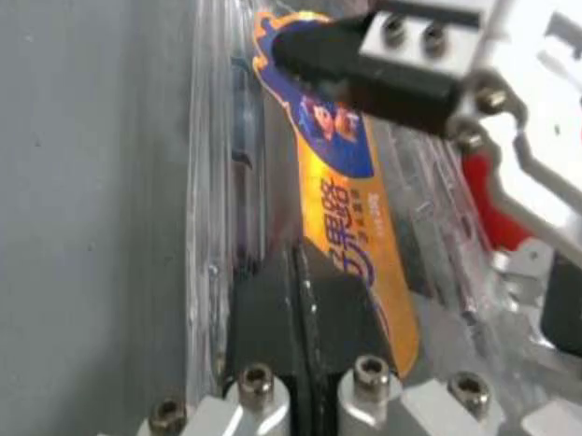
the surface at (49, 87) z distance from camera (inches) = 5.5
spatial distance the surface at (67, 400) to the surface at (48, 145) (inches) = 2.3
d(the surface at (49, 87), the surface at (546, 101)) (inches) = 5.3
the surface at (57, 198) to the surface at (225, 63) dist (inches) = 2.8
